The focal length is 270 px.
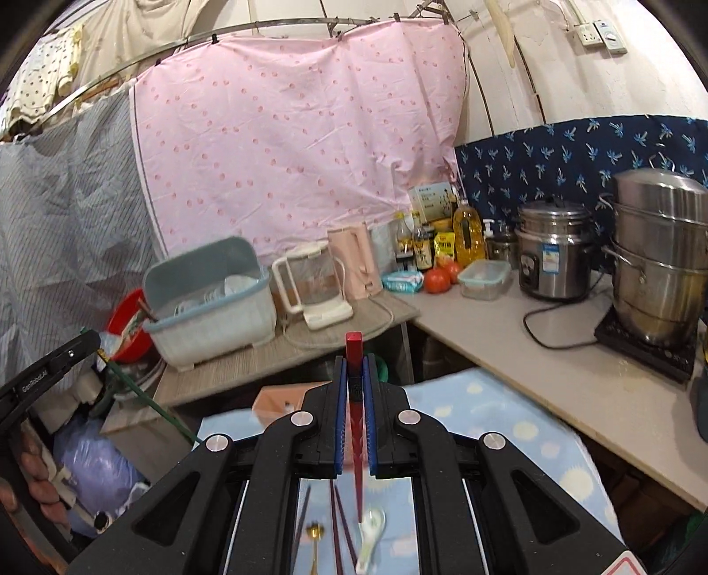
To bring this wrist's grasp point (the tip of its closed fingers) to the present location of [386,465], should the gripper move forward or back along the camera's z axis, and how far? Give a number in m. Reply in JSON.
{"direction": "back", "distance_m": 0.068}

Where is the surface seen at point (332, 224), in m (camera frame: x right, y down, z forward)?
(-0.090, -0.274, 1.005)

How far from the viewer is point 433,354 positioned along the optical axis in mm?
922

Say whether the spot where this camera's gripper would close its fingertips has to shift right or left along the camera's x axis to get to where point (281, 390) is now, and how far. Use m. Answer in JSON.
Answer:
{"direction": "left", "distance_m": 0.122}

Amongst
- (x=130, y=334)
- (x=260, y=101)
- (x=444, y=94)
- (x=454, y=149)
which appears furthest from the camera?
(x=454, y=149)

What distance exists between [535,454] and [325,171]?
101.8 centimetres

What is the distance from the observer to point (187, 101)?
64.2 cm

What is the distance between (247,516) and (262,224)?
0.96m

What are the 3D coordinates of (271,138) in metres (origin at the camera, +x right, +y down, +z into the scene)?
(-0.295, -0.558, 0.814)

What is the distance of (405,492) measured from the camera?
1.077 feet

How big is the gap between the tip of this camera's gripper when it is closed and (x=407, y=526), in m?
0.32

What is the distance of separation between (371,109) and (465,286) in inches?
31.77

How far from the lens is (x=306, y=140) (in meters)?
0.87

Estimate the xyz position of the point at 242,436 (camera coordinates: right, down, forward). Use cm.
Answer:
(-24.5, 29.8, 50.1)

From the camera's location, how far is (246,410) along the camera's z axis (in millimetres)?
591

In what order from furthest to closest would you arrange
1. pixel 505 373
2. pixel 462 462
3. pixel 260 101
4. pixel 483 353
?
1. pixel 260 101
2. pixel 483 353
3. pixel 505 373
4. pixel 462 462

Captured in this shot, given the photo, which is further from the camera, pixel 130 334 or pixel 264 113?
pixel 264 113

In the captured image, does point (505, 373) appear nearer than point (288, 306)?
Yes

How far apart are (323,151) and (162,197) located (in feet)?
1.98

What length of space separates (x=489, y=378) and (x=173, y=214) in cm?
104.7

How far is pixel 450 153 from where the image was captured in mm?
1097

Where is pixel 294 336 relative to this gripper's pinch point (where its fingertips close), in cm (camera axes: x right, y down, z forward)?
(-17.9, 7.3, 64.0)

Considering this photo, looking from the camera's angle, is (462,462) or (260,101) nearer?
(462,462)

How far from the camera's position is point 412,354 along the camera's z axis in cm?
97.4

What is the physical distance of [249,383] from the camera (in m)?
0.69

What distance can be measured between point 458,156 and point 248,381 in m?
1.23

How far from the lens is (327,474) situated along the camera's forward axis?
6.3cm
